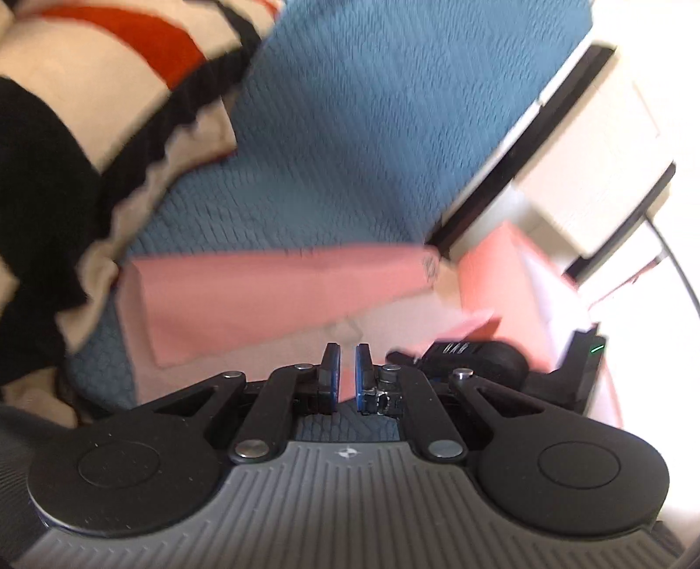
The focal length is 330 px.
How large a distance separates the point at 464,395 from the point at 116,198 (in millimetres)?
295

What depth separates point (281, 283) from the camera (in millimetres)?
308

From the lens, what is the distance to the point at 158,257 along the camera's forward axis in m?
0.249

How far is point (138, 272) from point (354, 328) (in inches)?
8.50

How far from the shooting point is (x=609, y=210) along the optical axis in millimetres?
506

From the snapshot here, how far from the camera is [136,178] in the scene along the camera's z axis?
0.241 meters

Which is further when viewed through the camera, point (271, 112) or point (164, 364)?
point (271, 112)

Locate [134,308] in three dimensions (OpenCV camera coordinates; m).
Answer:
(-0.175, 0.023, 0.217)

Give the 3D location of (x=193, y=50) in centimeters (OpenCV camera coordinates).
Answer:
(-17.3, -25.3, 25.6)

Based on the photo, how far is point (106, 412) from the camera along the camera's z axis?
16.8cm

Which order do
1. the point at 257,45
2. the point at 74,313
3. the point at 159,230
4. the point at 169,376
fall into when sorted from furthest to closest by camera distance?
1. the point at 257,45
2. the point at 159,230
3. the point at 169,376
4. the point at 74,313

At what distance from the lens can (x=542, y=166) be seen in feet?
1.527

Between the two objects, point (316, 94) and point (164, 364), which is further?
point (316, 94)

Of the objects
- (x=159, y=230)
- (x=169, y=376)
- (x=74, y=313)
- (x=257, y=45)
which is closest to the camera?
(x=74, y=313)

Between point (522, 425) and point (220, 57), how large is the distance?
1.445 ft

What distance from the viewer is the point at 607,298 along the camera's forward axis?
56.7 cm

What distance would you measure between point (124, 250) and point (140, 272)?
36 millimetres

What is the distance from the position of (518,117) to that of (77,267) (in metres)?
0.549

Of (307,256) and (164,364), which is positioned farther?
(307,256)

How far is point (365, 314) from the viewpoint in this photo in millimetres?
348

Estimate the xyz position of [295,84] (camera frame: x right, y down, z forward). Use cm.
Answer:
(-7.3, -26.2, 36.9)

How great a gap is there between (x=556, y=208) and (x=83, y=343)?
0.719 m

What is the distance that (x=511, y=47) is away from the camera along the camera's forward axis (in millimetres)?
315
